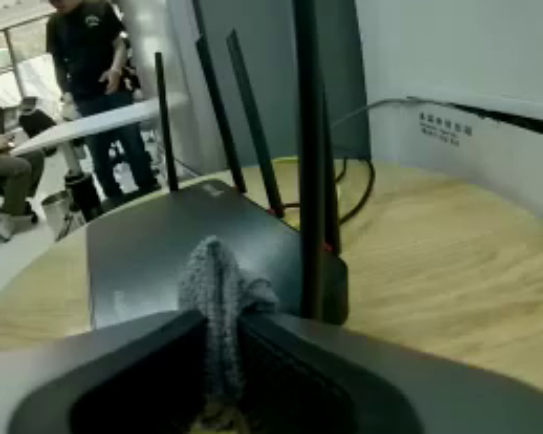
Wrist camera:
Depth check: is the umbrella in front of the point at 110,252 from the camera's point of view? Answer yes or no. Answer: I don't see any umbrella in this image.
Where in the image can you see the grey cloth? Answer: 216,307
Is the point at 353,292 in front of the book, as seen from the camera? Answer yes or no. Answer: I can't answer that: there isn't a book in the photo.
